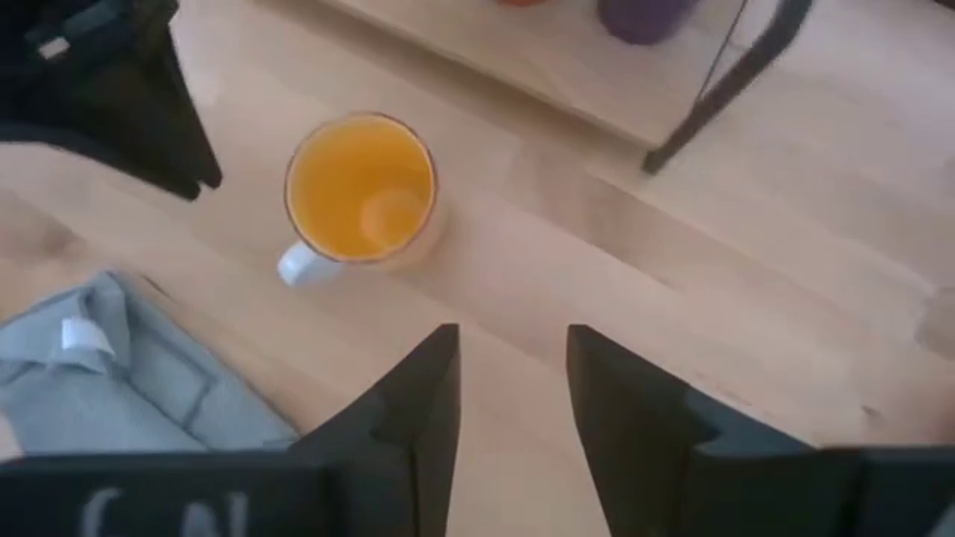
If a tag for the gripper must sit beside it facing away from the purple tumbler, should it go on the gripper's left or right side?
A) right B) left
B) left
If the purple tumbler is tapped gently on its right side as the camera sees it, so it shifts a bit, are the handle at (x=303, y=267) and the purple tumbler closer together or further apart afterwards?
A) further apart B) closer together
B) closer together
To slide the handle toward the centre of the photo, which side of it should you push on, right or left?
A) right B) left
B) left
